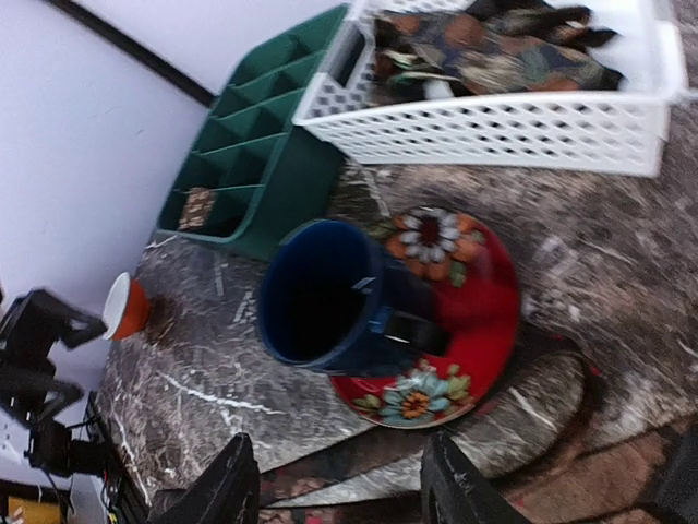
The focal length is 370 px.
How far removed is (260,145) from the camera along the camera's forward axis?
0.389m

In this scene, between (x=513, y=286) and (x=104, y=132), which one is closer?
(x=513, y=286)

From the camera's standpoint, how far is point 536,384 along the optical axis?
194 millimetres

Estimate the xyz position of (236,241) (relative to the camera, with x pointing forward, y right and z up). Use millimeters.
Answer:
(305, -86, 17)

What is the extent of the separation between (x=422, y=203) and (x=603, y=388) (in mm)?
195

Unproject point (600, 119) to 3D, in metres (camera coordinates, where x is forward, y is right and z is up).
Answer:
(0.160, 0.143, 0.078)

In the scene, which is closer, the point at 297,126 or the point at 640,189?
the point at 640,189

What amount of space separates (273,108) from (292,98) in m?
0.042

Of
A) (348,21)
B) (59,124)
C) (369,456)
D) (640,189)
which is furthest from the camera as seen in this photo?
(59,124)

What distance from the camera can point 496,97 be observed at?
0.186 m

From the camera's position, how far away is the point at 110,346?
65.6cm

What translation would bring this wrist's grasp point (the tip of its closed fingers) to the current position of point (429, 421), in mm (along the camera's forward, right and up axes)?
(115, 54, -45)

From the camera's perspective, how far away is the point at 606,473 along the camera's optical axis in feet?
0.477

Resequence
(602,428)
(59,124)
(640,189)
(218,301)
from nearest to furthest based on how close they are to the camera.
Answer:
(602,428), (640,189), (218,301), (59,124)

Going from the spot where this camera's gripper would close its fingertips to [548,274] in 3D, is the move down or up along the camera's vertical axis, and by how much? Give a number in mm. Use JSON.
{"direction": "up", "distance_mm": 44}

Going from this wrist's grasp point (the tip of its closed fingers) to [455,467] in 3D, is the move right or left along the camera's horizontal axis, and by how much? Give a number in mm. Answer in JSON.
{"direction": "right", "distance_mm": 26}

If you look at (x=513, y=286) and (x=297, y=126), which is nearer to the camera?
(x=513, y=286)

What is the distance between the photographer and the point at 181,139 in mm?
769

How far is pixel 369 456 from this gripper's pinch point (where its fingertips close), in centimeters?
17.5

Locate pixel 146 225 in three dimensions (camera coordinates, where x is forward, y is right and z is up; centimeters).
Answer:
(73.0, -41.4, 8.0)

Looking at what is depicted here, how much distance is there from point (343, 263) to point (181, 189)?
1.053 feet

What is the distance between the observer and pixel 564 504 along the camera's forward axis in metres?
0.153

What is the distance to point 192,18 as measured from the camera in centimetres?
53.3

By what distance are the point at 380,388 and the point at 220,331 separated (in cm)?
23.2

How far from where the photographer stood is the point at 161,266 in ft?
1.974

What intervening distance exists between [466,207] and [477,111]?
83 mm

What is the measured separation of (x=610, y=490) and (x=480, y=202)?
21.4cm
